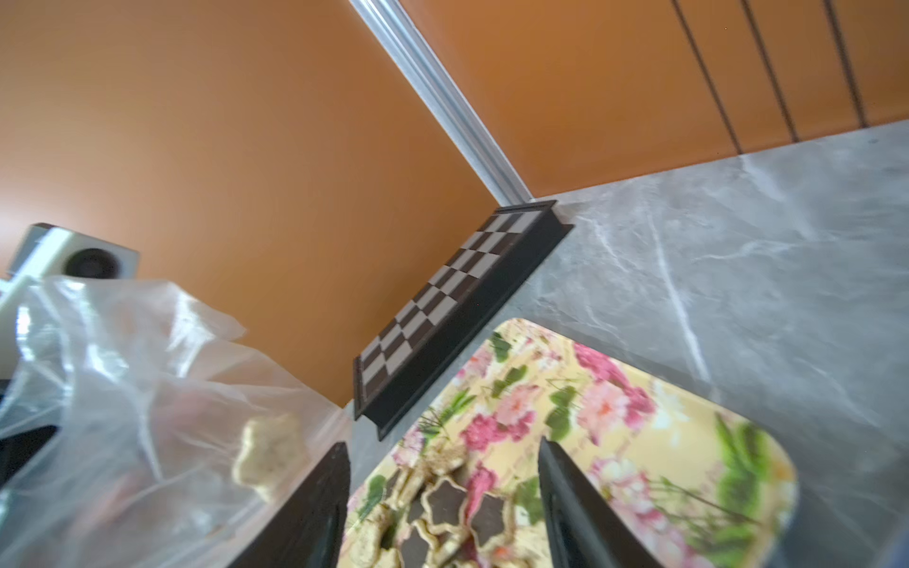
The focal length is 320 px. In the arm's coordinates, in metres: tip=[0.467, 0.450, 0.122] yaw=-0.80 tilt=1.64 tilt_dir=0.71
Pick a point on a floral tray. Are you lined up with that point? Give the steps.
Floral tray: pixel (692, 474)
Going straight down, the gripper lands: below the image
Error right in the image ≈ 0.054 m
Error up in the image ≈ 0.030 m
Image right, in the arm's axes = (cos(yaw), sin(yaw)) = (cos(-0.80), sin(-0.80)) = (0.697, -0.717)
Image up, in the arm's axes = (-sin(yaw), cos(yaw)) = (0.717, 0.697)
Move = error right · image right + error up · image up = 0.054 · (0.697, -0.717) + 0.030 · (0.717, 0.697) = (0.059, -0.018) m
Goal = tip + move = (0.467, 0.450) + (0.059, -0.018) = (0.526, 0.432) m
Distance to move = √(0.059² + (-0.018)²) = 0.062 m
Lined up (within 0.02 m)? 0.062 ≥ 0.02, so no
